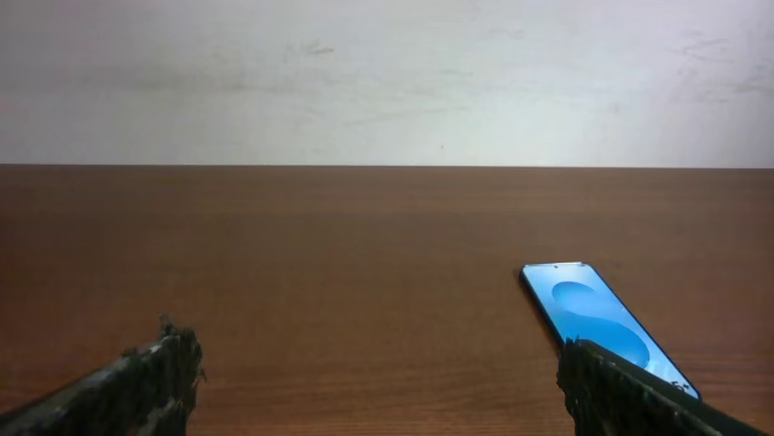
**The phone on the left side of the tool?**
No.

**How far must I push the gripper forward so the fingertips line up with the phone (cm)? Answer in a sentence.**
That'd be 19.8 cm.

